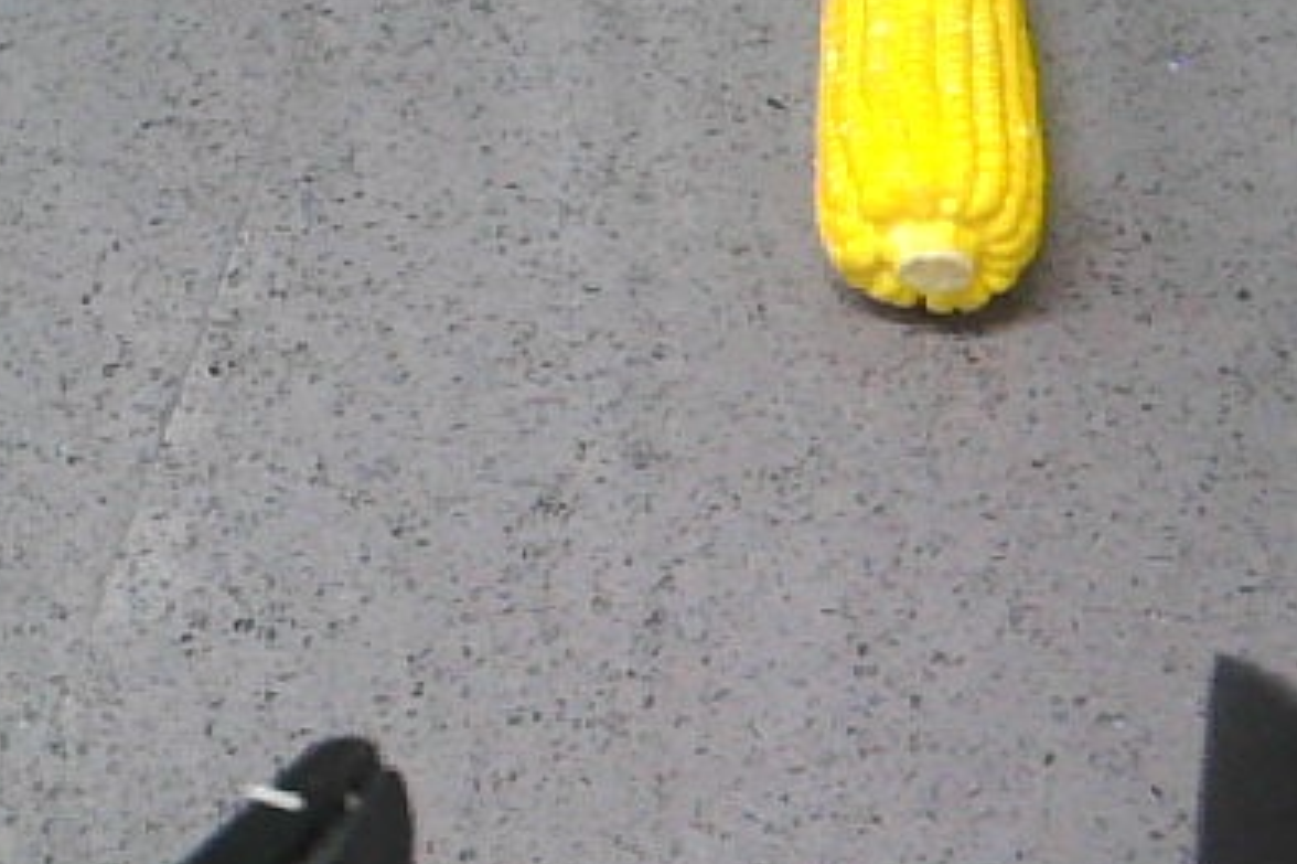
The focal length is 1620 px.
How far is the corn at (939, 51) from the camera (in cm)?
37.4
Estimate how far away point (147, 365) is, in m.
0.357
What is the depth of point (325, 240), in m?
0.382
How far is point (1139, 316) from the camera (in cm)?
37.6
